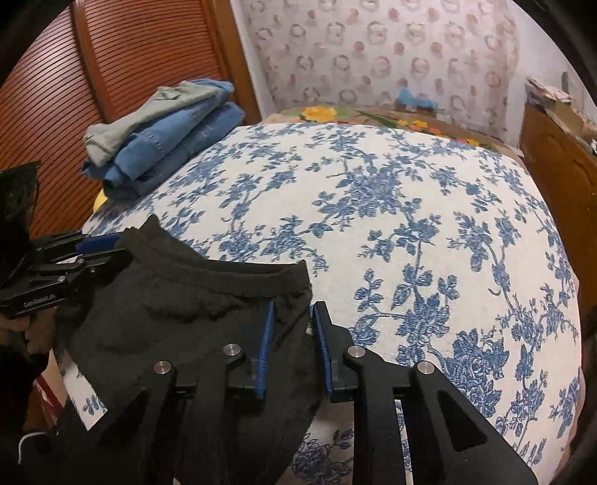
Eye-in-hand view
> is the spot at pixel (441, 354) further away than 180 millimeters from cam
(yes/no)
No.
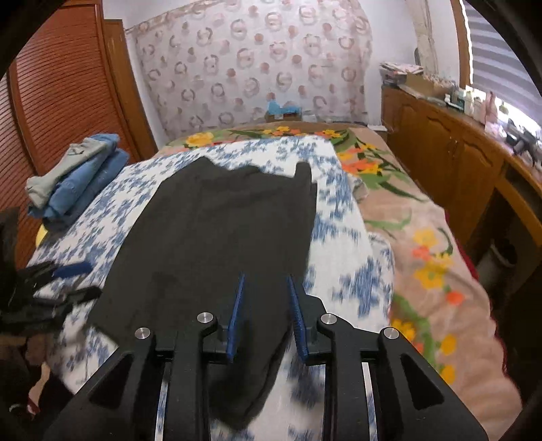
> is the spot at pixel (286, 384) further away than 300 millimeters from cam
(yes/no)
No.
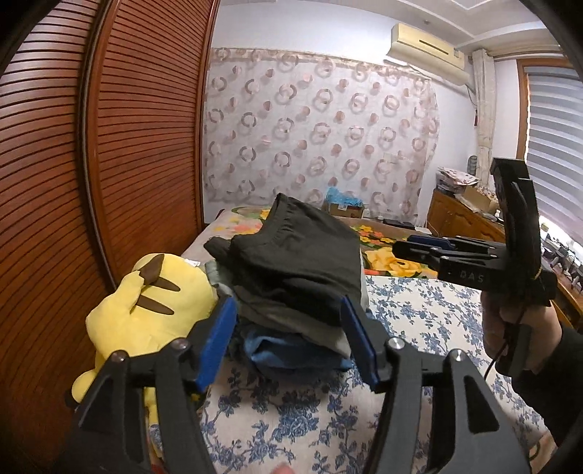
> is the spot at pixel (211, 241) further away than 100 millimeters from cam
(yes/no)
Yes.
